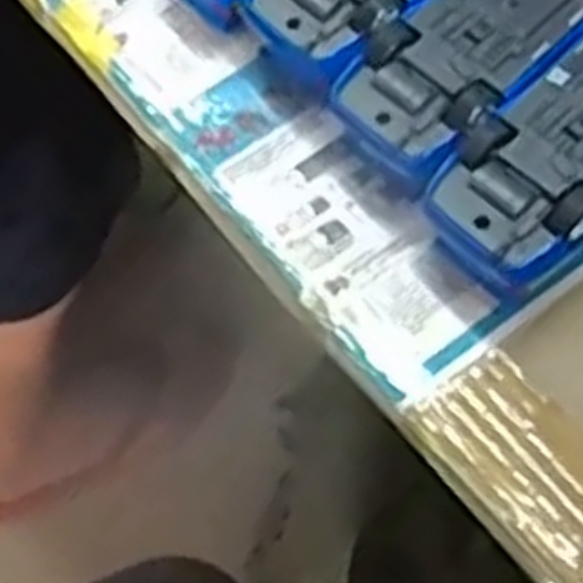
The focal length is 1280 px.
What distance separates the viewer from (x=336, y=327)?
0.446m

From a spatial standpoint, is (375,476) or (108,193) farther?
(108,193)

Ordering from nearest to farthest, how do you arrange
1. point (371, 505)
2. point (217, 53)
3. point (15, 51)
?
1. point (217, 53)
2. point (371, 505)
3. point (15, 51)

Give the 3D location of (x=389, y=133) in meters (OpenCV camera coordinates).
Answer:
(0.034, -0.055, 0.441)

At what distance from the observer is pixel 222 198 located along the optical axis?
47.5cm

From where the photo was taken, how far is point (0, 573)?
116.8cm

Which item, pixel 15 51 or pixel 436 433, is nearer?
pixel 436 433

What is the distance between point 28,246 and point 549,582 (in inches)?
20.50

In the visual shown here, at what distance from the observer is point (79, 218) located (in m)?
0.854

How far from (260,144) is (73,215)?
0.389 metres

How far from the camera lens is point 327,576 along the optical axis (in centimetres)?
64.2

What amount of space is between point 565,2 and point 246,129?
12.9 cm

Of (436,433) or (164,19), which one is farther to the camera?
(164,19)

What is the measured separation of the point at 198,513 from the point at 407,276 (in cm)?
75.0

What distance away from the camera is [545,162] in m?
0.425

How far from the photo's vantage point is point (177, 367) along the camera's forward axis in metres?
1.182

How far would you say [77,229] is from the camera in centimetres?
86.3

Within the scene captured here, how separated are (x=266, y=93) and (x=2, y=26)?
0.294 m

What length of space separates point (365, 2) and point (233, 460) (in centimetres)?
75.3

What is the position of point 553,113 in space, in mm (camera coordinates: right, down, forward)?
(90, -61, 433)

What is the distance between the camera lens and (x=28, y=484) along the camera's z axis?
1176 mm

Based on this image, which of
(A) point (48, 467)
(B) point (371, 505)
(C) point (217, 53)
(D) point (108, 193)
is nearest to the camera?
(C) point (217, 53)

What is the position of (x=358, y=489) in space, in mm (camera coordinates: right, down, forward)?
(34, 100, 659)
